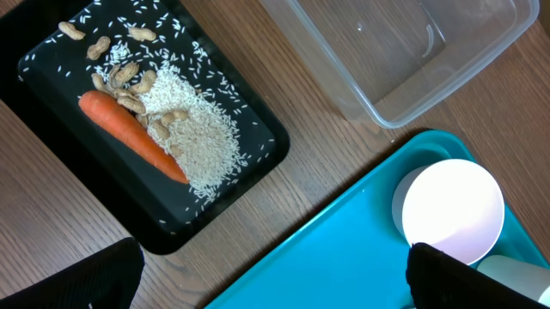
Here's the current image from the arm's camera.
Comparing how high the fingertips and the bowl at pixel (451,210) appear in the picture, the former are lower.
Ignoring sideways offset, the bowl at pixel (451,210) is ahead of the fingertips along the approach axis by 0.20m.
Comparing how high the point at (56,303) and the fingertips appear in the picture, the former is lower.
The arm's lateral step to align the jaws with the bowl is 0.21m right.
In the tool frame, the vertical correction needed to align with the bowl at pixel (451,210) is 0.13m down.
